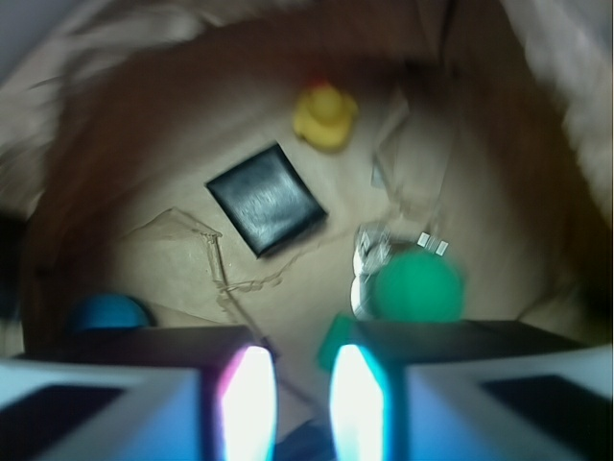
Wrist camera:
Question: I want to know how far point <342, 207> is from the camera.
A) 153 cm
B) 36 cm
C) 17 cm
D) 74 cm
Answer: C)

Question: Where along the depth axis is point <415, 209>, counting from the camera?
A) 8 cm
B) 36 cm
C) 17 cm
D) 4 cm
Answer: C)

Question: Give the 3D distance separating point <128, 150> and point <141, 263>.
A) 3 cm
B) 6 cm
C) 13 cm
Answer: B)

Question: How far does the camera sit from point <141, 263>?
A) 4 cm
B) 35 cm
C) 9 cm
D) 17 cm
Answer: D)

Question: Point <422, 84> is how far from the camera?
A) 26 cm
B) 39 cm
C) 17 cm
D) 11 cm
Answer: C)

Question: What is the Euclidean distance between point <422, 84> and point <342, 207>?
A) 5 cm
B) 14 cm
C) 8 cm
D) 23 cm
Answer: C)

